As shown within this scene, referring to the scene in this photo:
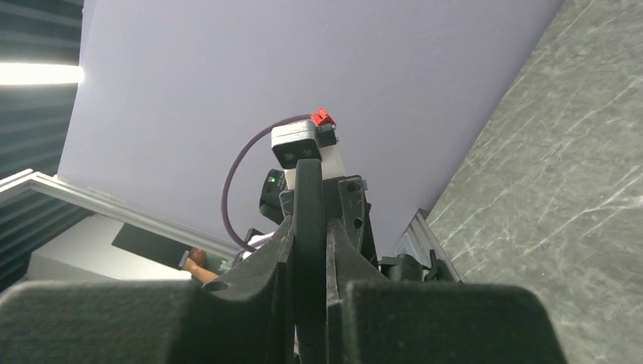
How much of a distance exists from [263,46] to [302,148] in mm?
497

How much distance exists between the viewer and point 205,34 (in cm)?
69.7

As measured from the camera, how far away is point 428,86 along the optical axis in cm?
74.5

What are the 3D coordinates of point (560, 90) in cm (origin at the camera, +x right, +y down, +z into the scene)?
(40.2, -15.5, 56.1)

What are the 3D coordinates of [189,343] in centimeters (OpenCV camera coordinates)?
(-1.6, 1.9, 3.8)

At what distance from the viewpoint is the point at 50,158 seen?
9.449 ft

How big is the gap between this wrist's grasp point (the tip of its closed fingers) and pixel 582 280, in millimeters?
419

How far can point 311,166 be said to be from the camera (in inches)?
5.60

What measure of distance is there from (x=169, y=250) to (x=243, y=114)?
19.22 inches

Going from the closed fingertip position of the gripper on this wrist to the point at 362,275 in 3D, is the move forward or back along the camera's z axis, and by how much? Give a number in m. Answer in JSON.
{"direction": "back", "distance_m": 0.068}

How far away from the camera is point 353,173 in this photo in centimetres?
81.6

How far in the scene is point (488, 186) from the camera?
63.9 cm

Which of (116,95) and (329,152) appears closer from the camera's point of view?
(329,152)

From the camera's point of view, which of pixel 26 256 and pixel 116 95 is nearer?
pixel 116 95

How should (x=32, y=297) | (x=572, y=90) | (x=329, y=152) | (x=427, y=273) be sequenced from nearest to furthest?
1. (x=32, y=297)
2. (x=329, y=152)
3. (x=572, y=90)
4. (x=427, y=273)

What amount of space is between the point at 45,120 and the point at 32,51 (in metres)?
0.603

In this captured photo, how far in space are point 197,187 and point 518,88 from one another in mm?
762

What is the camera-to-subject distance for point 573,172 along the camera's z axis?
18.60 inches

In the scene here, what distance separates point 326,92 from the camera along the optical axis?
74.6 cm

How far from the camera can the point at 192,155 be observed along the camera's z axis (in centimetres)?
79.1

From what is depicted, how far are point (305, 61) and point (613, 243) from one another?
61.2cm

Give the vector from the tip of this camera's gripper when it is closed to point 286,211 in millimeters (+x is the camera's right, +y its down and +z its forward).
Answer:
(-33, 10, 158)

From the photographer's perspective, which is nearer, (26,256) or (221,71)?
(221,71)

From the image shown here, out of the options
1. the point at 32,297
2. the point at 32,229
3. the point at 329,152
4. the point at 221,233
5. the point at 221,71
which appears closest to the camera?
the point at 32,297

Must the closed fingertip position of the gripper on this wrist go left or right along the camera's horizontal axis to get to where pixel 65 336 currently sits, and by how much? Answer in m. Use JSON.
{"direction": "left", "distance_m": 0.019}

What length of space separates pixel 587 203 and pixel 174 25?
80.2cm

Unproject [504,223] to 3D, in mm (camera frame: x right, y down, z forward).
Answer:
(305, 74, 562)
